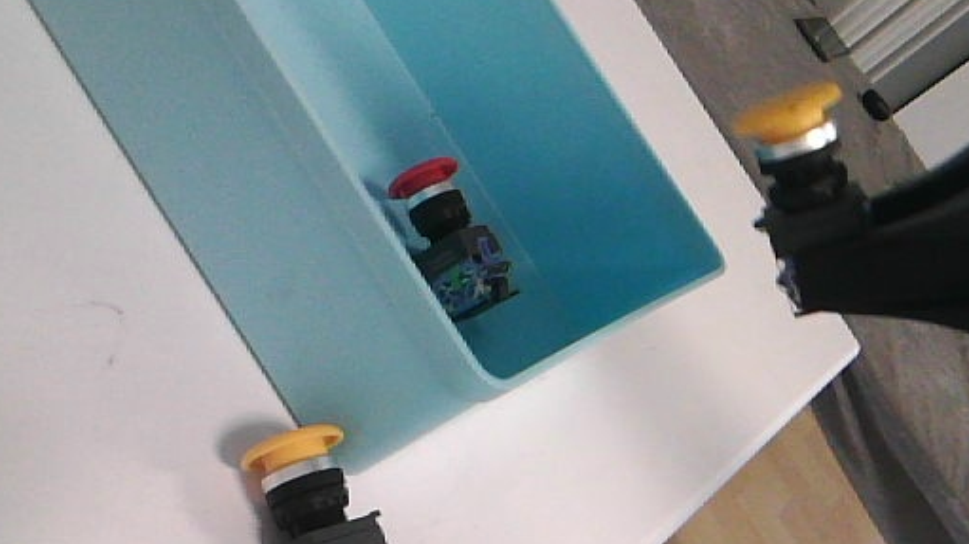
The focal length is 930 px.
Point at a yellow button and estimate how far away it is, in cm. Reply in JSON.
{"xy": [774, 122], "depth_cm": 32.1}
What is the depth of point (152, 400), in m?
0.34
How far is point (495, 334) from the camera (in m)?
0.51
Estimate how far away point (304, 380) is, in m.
0.36
